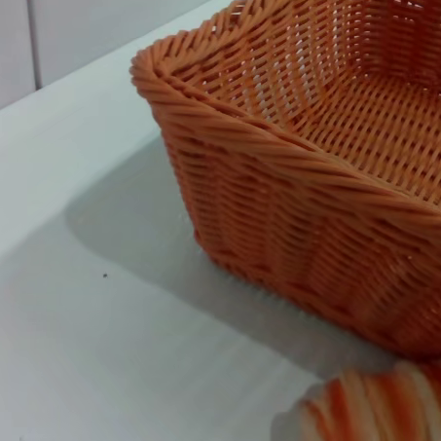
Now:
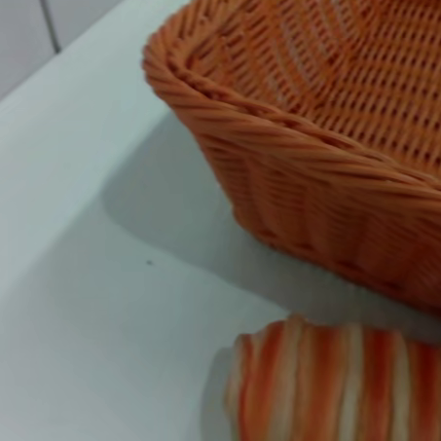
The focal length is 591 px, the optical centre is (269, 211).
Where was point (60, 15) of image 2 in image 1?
[47, 55]
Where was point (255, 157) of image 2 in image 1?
[225, 160]
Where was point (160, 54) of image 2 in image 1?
[148, 63]
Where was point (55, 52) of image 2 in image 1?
[36, 88]
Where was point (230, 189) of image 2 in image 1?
[196, 201]
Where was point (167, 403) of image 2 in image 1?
[109, 407]
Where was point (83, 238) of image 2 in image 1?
[41, 248]
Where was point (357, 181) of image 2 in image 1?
[318, 177]
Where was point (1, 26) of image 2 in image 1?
out of view
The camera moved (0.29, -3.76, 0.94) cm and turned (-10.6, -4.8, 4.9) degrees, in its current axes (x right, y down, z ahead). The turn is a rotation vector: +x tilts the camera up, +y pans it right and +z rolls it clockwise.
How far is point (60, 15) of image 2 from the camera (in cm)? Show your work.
Match in image 1: (47, 55)
Lens distortion: small
Corrected for the turn = (47, 55) rotated by (10.6, 4.8, -4.9) degrees = (72, -44)
Parallax in y = -44 - 15 = -59 px
Pixels from centre = -44 - 211 = -255 px
Depth = (focal length * move down - pixels from centre * move ahead) / parallax = (591 * (-3.76) - (-255) * 0.94) / (-59) = (-2222.16 - (-239.7)) / (-59) = -1982.46 / (-59) = 33.6 cm
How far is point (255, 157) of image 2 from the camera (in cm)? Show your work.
Match in image 1: (225, 160)
Lens distortion: small
Corrected for the turn = (225, 160) rotated by (10.6, 4.8, -4.9) degrees = (265, 49)
Parallax in y = 49 - 157 = -108 px
Pixels from centre = 49 - 211 = -162 px
Depth = (focal length * move down - pixels from centre * move ahead) / parallax = (591 * (-3.76) - (-162) * 0.94) / (-108) = (-2222.16 - (-152.28)) / (-108) = -2069.88 / (-108) = 19.2 cm
